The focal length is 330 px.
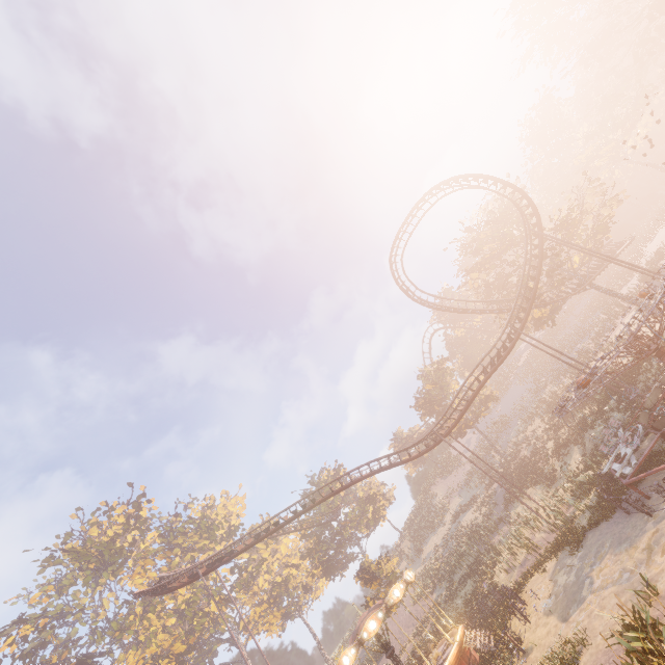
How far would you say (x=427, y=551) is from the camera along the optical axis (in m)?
49.2

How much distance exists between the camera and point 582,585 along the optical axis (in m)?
13.3

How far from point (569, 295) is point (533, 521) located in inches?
875

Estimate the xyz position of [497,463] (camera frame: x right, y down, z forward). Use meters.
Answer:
(22.88, 18.26, 46.19)

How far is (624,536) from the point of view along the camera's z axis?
12984 mm

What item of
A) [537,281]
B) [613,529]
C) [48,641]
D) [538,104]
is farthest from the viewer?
[538,104]

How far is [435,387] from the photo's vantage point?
4709cm

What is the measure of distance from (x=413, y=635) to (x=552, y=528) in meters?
21.4

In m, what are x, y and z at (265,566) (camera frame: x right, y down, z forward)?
(-10.24, 35.78, 50.78)

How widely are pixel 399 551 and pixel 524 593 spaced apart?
1860 inches

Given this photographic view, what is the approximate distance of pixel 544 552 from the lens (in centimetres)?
1962

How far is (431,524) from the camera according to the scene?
53.9 metres

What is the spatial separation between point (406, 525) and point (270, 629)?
28.7 meters

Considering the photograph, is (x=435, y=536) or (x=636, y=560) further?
(x=435, y=536)

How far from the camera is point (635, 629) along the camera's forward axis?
27.6 ft

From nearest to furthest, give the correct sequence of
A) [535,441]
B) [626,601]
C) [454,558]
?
[626,601], [454,558], [535,441]

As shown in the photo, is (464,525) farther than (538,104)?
No

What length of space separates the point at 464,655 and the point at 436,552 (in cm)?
3078

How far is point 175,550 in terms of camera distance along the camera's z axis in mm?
47031

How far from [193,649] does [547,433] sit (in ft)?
163

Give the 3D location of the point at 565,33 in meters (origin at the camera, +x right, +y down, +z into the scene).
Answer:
(39.70, -50.85, 56.59)

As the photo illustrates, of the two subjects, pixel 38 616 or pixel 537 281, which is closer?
pixel 537 281

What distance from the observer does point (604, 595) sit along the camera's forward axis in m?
11.4
